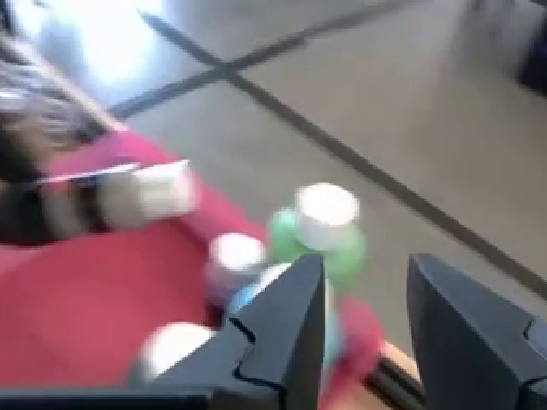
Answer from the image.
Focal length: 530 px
Compute the lateral displacement of the pink tray located at (39,316) from the center of the fingertips. No need to be exact.
Answer: Probably 20cm to the left.
Is the green bottle located at (314,227) positioned less than 20cm from the arm's fingertips? True or false?
Answer: true
What forward distance along the gripper's axis separates the fingertips from the pink tray located at (39,316)? No need to be exact.
Answer: 21cm from the fingertips.
